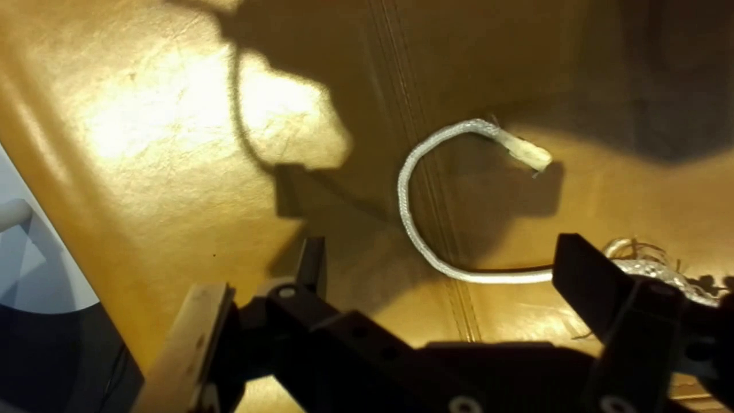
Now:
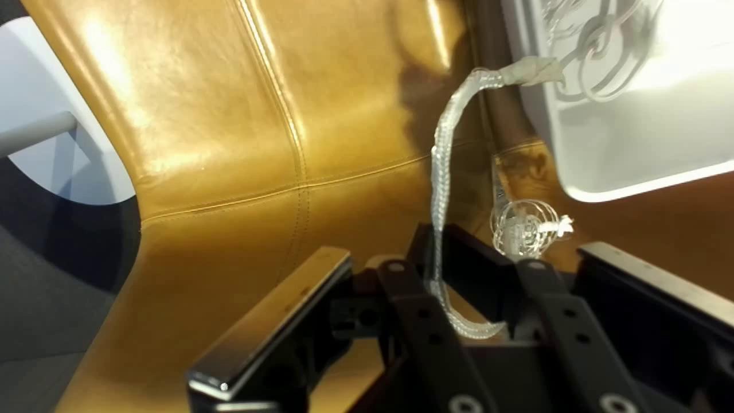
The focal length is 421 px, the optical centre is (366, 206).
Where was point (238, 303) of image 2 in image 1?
out of view
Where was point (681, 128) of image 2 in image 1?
out of view
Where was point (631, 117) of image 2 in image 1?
out of view
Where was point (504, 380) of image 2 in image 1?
on the gripper
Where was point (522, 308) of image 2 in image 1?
on the gripper
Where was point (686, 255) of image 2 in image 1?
out of view
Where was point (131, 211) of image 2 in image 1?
[96, 320]
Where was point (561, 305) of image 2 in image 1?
on the gripper
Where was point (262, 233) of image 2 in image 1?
out of view
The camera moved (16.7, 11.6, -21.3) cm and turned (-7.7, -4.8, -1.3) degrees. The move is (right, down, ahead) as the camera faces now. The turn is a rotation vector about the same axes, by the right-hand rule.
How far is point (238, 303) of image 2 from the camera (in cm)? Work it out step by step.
In image 1: out of view, so can't triangulate
Estimated depth ≈ 37.6 cm
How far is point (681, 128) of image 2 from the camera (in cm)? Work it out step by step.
In image 1: out of view, so can't triangulate
Estimated depth ≈ 31.2 cm
